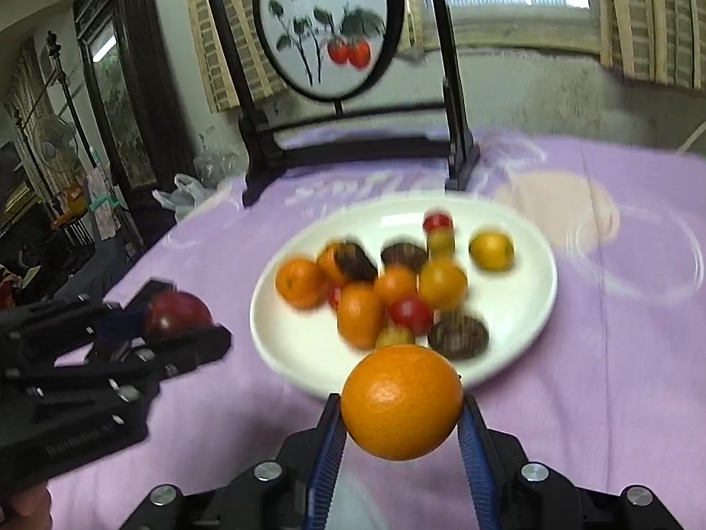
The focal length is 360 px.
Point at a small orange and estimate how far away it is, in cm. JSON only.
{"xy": [401, 398], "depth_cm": 10.3}
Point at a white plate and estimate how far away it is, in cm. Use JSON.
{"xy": [301, 345], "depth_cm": 28.5}
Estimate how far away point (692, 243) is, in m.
0.279
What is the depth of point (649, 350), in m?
0.222
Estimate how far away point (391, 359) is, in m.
0.111
